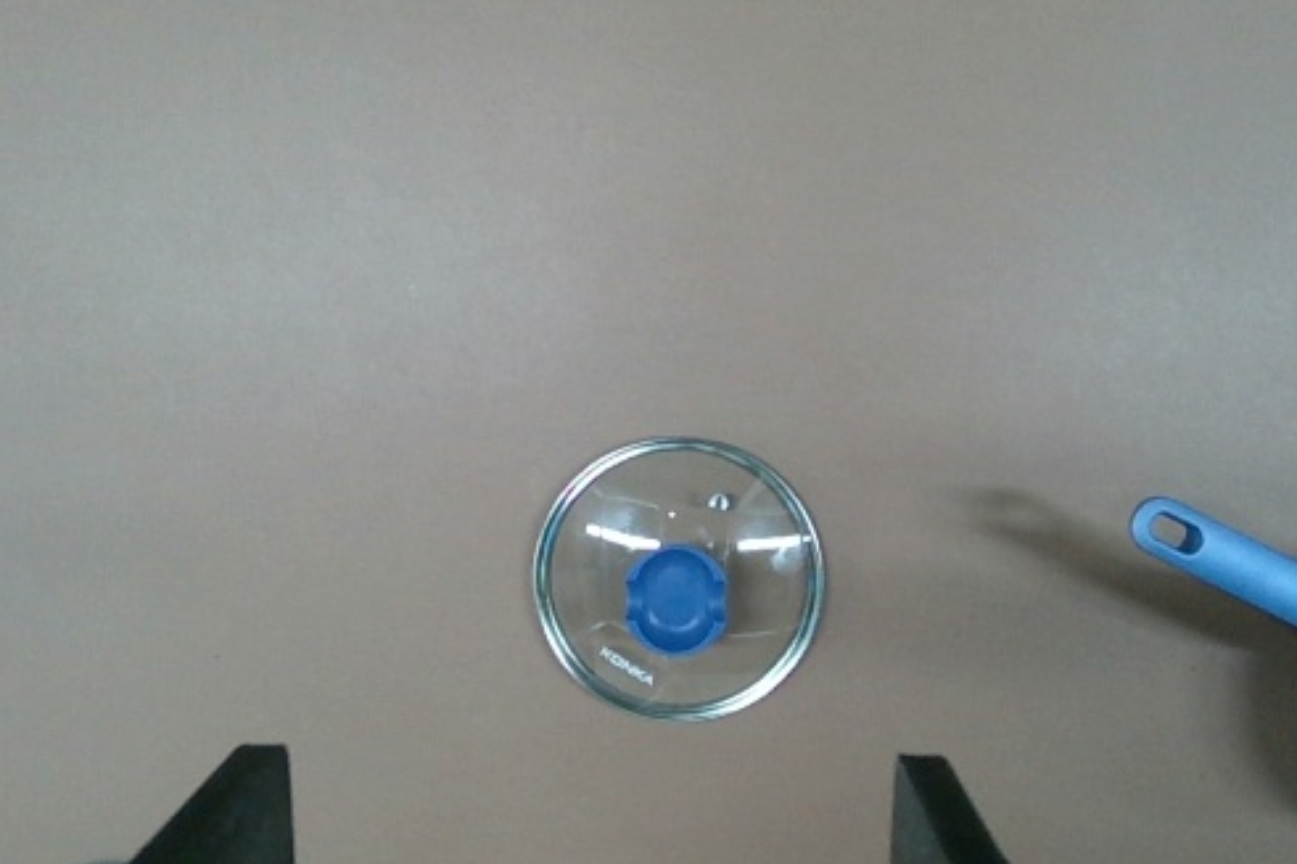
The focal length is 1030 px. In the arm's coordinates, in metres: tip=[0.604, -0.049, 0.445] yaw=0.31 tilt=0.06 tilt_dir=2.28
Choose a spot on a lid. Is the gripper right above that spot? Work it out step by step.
Lid: pixel (677, 566)
Spot straight below the gripper: (661, 508)
Gap right in the image: about 0.009 m
Gap up in the image: about -0.027 m
Image right, in the arm's axes = (cos(yaw), sin(yaw)) = (cos(0.31), sin(0.31)) = (0.952, 0.305)
Image up, in the arm's axes = (-sin(yaw), cos(yaw)) = (-0.305, 0.952)
Move = gap right * image right + gap up * image up = 0.009 * (0.952, 0.305) + (-0.027) * (-0.305, 0.952) = (0.017, -0.023) m
Goal = tip + move = (0.604, -0.049) + (0.017, -0.023) = (0.621, -0.072) m
Length of the move = sqrt(0.017^2 + (-0.023)^2) = 0.029 m
Lined up (within 0.02 m)? 0.029 >= 0.02, so no
